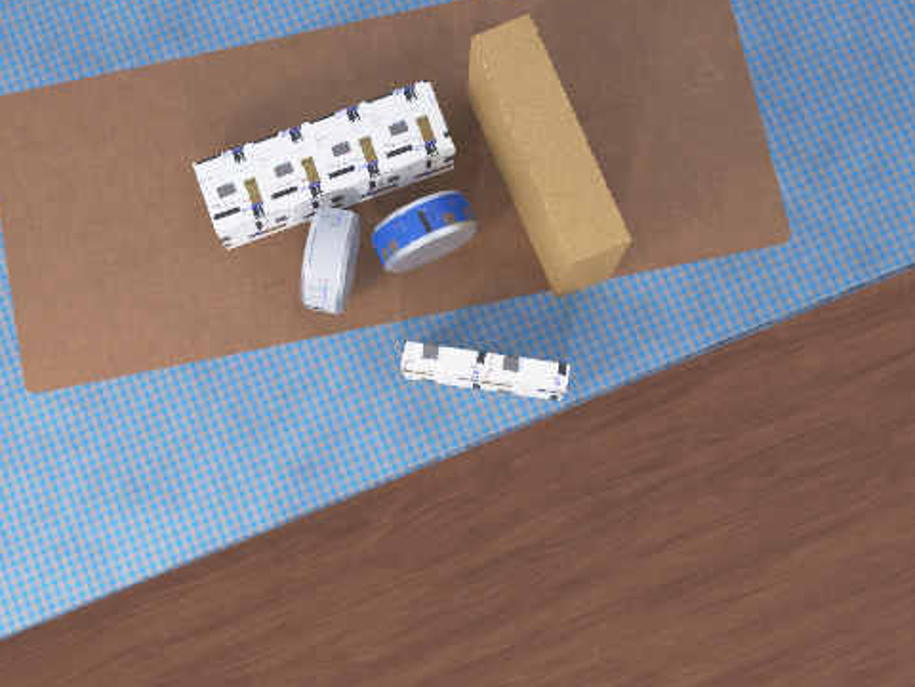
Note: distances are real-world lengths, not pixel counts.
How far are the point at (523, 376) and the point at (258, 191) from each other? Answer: roughly 10.4 inches
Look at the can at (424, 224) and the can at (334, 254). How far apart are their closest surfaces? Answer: roughly 0.5 inches
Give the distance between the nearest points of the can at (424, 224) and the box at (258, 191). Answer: roughly 1.3 inches
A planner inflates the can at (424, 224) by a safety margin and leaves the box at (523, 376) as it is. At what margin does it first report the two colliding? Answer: roughly 2.5 inches
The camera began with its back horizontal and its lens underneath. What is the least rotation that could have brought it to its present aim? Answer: roughly 9°
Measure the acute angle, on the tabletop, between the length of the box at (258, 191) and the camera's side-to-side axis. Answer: roughly 20°
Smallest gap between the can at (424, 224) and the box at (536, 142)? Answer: roughly 1.6 inches
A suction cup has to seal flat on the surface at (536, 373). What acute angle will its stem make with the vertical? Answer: roughly 0°
